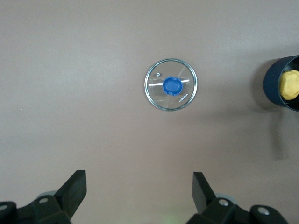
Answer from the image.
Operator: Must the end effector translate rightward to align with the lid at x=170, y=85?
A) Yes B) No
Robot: A)
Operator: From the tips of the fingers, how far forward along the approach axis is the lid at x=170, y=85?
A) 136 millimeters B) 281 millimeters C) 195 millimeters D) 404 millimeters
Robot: D)
